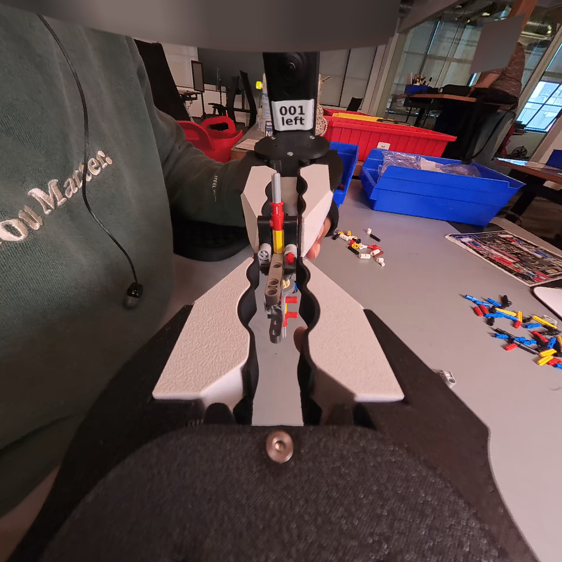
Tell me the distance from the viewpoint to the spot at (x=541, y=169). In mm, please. 1572 mm
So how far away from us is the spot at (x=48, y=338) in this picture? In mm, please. 150 mm
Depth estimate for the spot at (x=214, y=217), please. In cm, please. 37.0 cm
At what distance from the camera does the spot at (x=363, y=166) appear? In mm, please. 682 mm
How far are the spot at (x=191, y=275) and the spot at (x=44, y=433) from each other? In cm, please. 19.5 cm
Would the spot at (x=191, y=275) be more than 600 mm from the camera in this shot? No
